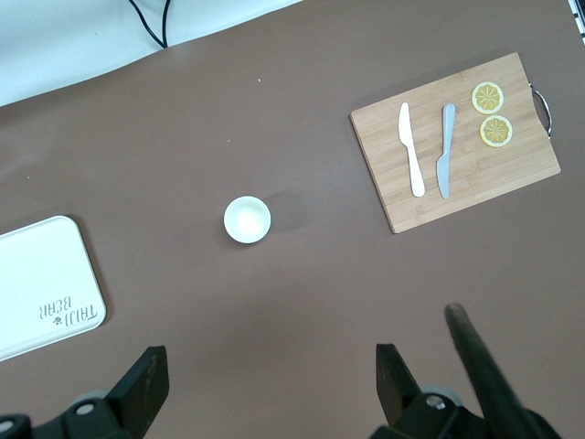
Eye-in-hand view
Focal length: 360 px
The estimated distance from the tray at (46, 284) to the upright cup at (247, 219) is 41.1 centimetres.
